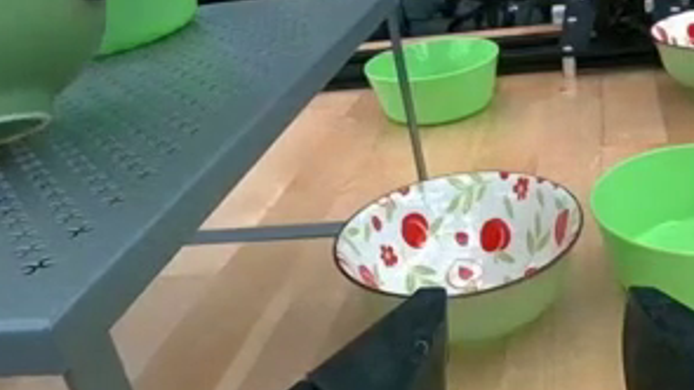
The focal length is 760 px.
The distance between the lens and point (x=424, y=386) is 79 mm.
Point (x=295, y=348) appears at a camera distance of 409 mm.
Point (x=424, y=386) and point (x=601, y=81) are 646 mm apart.
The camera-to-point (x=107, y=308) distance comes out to 176 mm.
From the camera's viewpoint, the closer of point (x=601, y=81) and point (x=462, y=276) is point (x=462, y=276).
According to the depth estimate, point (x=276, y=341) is 419 mm from the camera.
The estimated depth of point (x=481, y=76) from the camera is 644 mm.
